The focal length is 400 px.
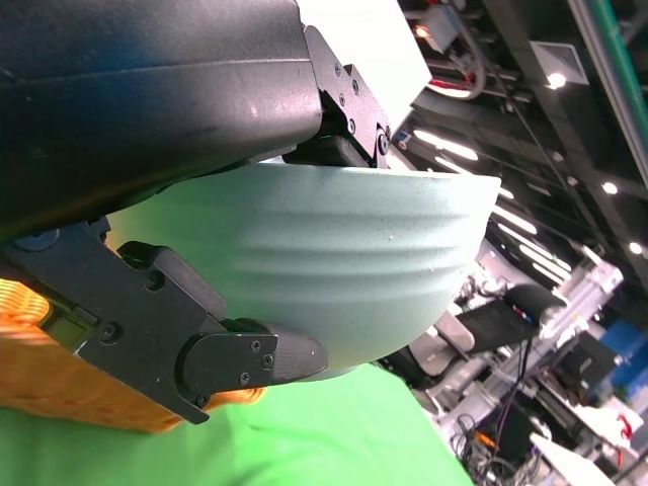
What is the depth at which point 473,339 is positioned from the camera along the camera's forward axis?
1.801 meters

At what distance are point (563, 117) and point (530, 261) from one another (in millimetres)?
2362

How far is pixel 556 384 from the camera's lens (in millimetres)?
2821

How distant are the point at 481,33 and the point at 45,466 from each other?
4671 mm

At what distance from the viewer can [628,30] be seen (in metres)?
2.751

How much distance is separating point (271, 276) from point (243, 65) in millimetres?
60

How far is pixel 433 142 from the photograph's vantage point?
5.803m

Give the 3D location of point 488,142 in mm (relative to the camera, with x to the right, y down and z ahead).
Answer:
(2197, -1415, 5493)

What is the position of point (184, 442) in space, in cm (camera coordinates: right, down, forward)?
(-12.2, 16.7, 33.0)

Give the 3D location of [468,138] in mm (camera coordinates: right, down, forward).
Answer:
(1973, -1516, 5666)

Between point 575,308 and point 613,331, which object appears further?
point 613,331

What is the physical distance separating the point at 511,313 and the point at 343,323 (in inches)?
84.26

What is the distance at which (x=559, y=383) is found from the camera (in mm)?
2821

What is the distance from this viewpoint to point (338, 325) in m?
0.119

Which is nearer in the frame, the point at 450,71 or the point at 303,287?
the point at 303,287

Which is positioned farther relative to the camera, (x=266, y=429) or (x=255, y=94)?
(x=266, y=429)

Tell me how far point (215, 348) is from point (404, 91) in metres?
2.397

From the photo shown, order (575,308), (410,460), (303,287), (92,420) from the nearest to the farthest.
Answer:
1. (303,287)
2. (92,420)
3. (410,460)
4. (575,308)

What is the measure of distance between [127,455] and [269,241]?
0.895ft

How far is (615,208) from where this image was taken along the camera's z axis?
449.9 cm

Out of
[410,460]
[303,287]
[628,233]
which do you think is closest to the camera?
[303,287]

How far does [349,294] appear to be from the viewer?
11.4cm

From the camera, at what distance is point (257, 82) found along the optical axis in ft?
0.218
